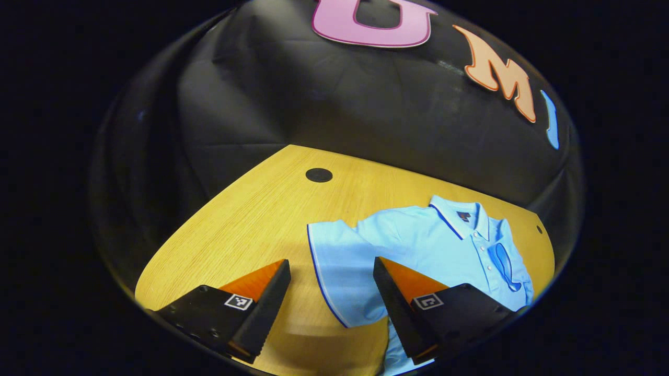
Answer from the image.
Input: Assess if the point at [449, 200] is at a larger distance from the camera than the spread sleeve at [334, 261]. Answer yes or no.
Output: yes
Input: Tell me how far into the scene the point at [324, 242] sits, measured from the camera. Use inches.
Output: around 7.4 inches
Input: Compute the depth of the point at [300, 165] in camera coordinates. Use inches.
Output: around 14.5 inches
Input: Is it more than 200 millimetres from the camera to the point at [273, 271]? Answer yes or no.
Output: no
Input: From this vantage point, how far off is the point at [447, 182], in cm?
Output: around 39.5 centimetres
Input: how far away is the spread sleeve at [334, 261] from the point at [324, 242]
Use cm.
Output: around 3.0 centimetres
